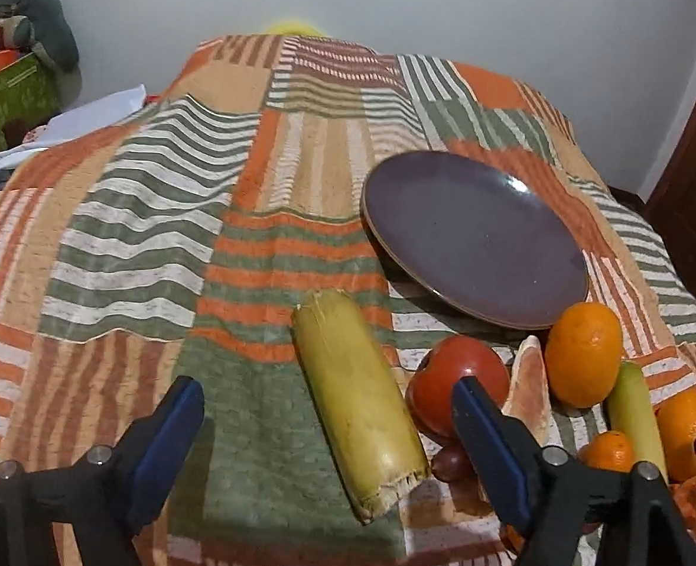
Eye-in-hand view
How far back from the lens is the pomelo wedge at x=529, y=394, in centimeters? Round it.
Approximately 16 cm.

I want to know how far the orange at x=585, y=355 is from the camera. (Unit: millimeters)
Maybe 161 mm.

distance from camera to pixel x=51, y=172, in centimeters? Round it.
It's roughly 21 cm from the lens.

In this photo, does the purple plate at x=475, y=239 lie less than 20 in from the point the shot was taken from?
yes

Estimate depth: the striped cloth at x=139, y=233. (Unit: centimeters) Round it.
The striped cloth at x=139, y=233 sits about 21 cm away.

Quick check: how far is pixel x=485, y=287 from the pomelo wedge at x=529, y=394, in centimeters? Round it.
My estimate is 9 cm.

